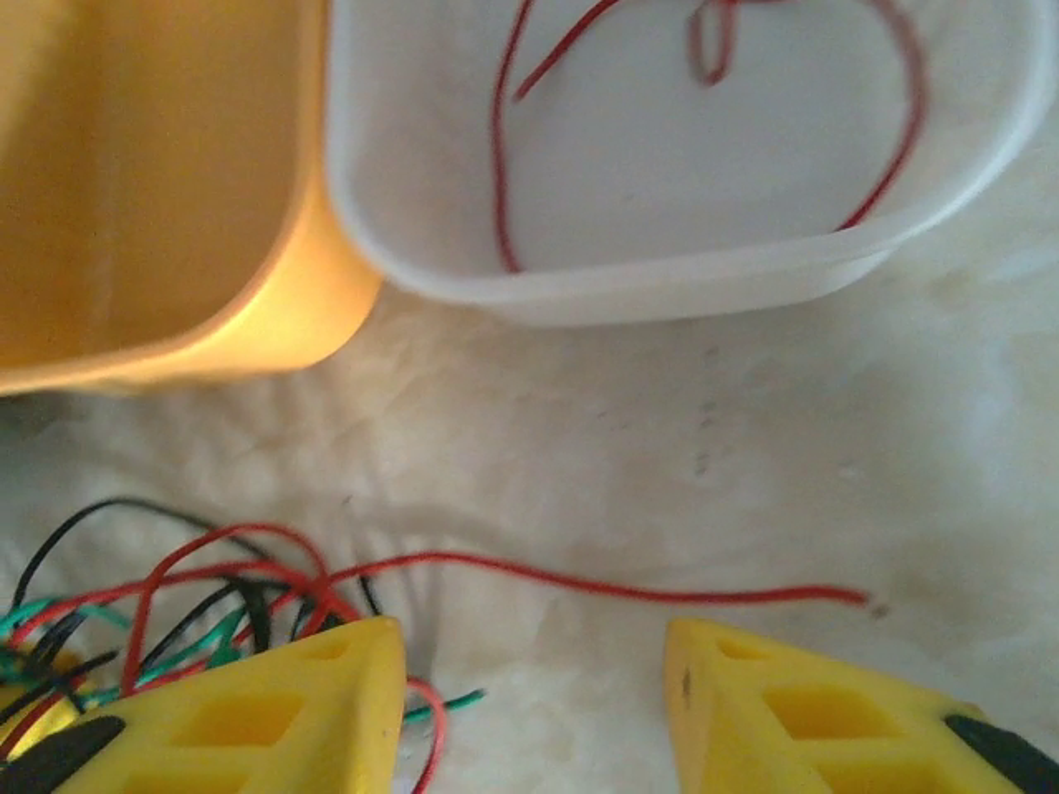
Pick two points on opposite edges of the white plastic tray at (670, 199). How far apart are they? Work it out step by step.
Real size ≈ 15.1 cm
Edges: (328, 162), (1008, 162)
Size in pixels = 1008 − 328 = 680 px
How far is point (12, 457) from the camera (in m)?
0.27
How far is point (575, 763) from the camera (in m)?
0.19
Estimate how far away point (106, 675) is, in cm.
23.8
